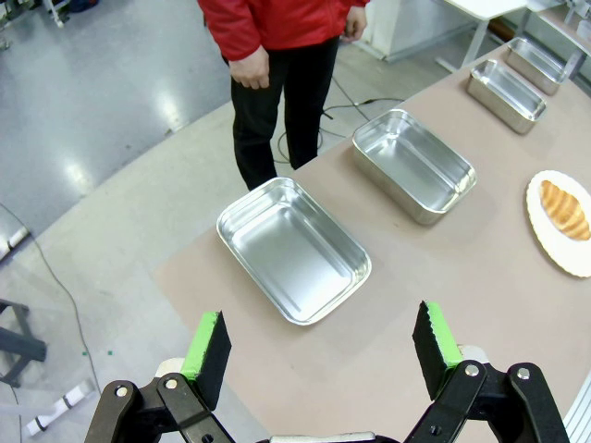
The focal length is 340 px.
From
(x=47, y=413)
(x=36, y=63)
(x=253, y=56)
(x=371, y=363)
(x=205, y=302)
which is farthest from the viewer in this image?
(x=36, y=63)

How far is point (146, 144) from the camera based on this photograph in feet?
5.66

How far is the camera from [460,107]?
0.62 m

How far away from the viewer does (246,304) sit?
427mm

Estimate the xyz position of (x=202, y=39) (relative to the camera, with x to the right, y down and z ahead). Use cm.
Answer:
(-70.1, -137.2, 220.8)

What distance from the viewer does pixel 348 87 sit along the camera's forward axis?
1.92 m

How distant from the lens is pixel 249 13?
0.62 m

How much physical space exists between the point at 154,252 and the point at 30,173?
115.8cm

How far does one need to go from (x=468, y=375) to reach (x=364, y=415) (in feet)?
1.11

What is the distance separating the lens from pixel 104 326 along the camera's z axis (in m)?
1.25

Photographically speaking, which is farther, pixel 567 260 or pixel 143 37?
pixel 143 37

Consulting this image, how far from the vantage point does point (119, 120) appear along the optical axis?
1.82 meters

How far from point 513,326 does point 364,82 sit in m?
1.84

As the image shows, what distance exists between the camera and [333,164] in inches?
21.05

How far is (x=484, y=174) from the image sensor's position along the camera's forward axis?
53.5 centimetres

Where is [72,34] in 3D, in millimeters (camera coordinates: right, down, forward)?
(-2221, -1875, 2447)

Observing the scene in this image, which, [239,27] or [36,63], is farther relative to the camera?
[36,63]

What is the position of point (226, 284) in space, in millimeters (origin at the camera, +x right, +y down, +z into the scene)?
(-93, 84, 439)

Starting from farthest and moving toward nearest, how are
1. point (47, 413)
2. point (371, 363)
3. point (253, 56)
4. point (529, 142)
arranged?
1. point (47, 413)
2. point (253, 56)
3. point (529, 142)
4. point (371, 363)

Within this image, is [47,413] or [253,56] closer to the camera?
[253,56]

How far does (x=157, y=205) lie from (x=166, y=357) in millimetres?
722

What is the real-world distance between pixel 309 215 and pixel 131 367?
3.779 feet

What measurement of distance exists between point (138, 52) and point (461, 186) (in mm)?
2553
